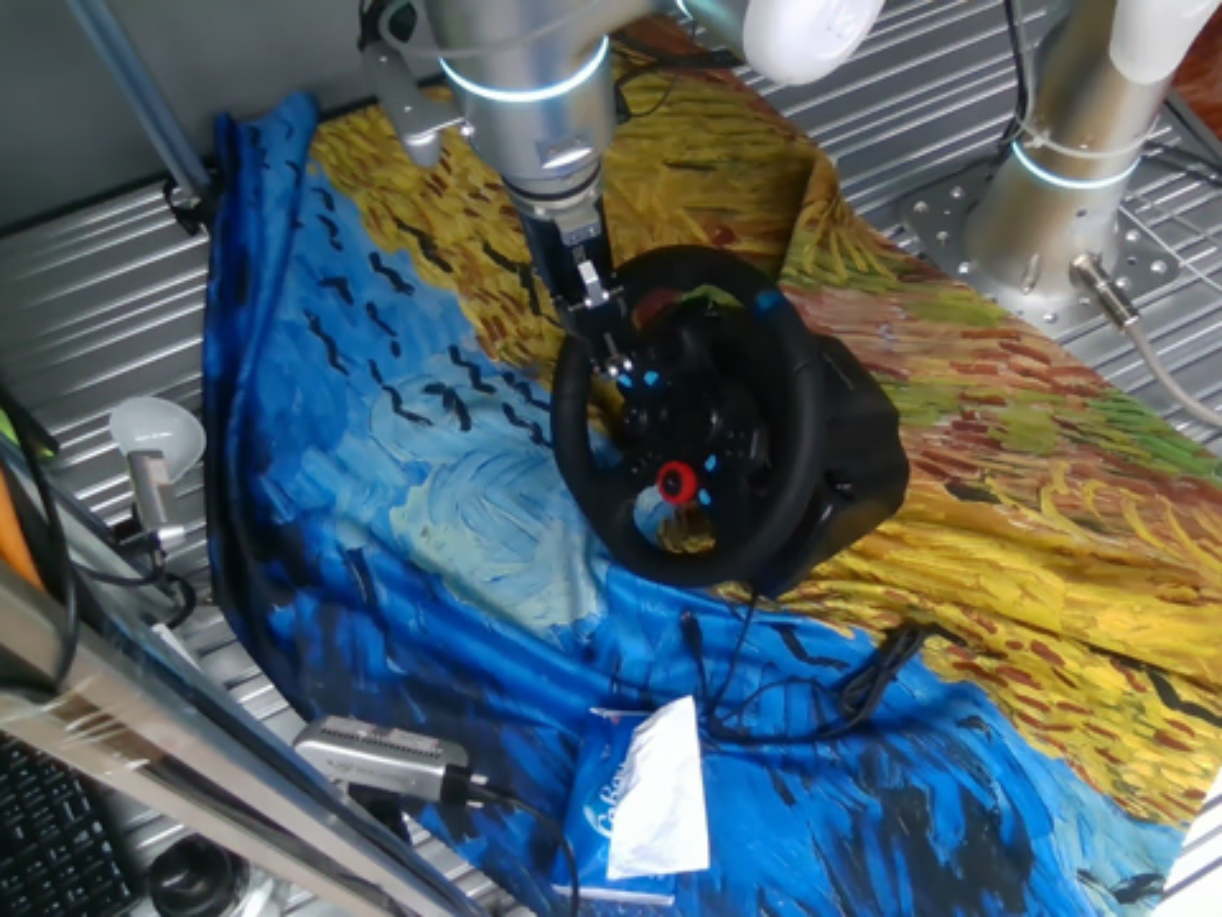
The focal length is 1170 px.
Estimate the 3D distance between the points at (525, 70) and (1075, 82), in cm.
51.7
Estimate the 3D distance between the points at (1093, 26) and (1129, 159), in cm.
16.1
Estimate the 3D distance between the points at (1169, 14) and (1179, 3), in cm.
1.0
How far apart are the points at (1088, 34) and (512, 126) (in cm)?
49.7
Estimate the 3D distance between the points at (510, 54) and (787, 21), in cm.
15.6
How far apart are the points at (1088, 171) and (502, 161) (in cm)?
56.3
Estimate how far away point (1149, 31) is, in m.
0.899
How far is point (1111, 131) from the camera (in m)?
1.011
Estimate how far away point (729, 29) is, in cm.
63.2
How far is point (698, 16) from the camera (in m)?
0.652
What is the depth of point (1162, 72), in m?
0.964
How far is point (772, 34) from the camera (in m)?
0.613
